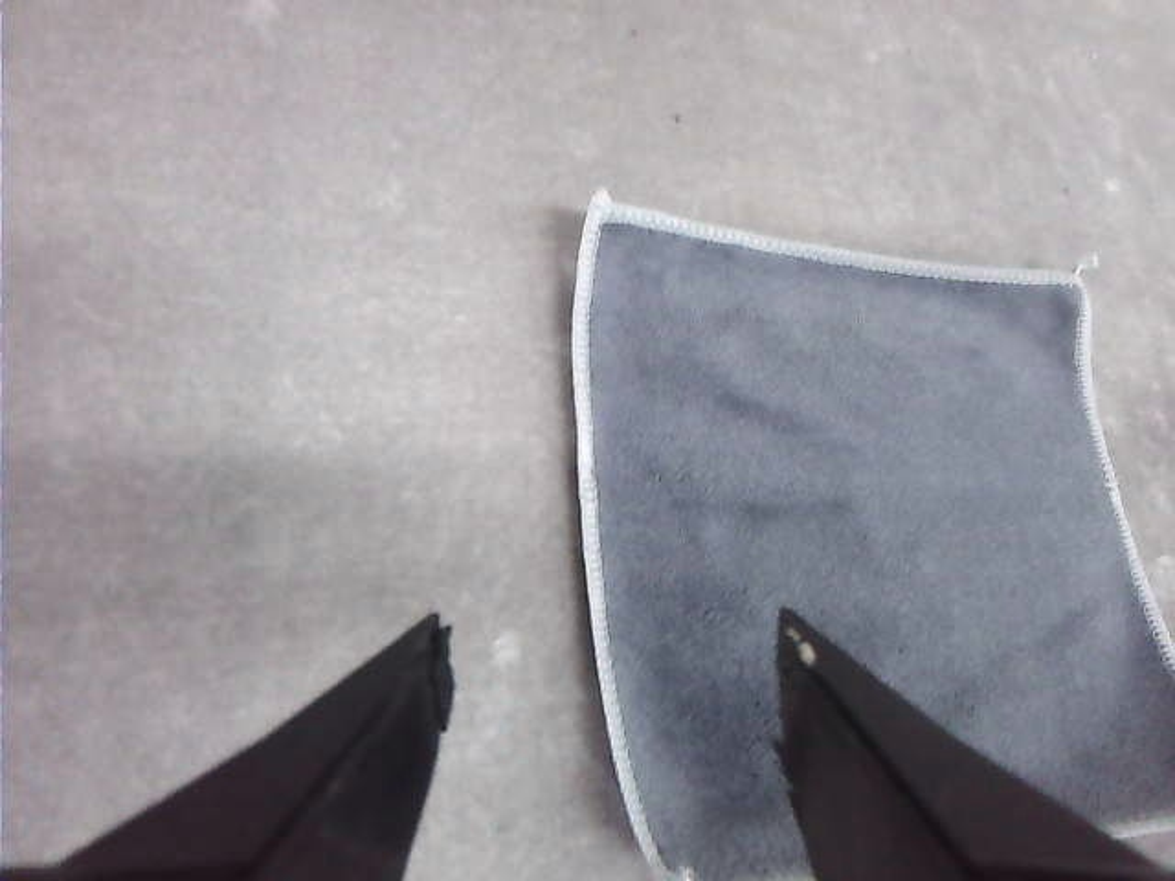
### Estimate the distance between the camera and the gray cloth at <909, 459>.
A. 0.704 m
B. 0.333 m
B. 0.333 m

